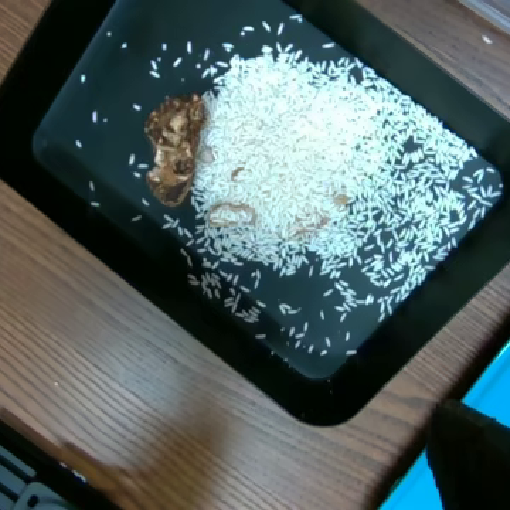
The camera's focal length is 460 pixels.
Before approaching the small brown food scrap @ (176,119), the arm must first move 19 millimetres left and 28 millimetres up.
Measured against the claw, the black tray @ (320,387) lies right.
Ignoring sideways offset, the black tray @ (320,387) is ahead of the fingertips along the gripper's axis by 152 millimetres.
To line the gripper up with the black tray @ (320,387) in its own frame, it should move 69 millimetres right and 129 millimetres down.
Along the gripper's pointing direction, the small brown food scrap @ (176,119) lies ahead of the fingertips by 189 millimetres.
